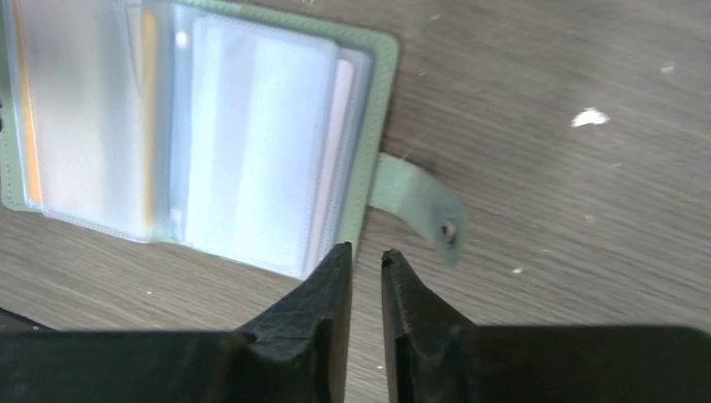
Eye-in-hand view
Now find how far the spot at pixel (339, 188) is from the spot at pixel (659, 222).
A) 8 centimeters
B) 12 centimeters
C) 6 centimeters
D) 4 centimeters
B
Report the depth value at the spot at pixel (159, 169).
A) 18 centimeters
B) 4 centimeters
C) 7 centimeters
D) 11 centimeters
A
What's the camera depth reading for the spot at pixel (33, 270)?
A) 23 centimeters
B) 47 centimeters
A
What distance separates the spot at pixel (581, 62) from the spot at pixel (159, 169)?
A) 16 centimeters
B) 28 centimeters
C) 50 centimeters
A
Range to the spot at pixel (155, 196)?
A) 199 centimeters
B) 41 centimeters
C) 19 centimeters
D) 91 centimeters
C
